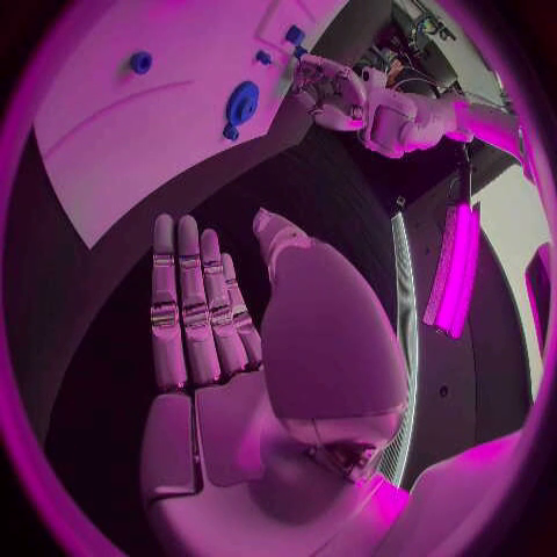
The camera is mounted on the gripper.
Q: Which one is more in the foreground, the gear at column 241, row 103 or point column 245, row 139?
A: gear at column 241, row 103
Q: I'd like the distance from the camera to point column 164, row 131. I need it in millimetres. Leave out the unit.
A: 116
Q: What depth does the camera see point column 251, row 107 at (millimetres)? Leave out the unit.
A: 184
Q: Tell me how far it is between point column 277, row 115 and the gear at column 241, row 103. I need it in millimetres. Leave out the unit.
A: 195
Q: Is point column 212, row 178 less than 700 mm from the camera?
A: yes
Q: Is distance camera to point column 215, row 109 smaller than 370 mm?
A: yes
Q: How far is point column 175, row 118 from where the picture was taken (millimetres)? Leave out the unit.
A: 117
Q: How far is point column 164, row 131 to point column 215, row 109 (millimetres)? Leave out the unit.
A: 77
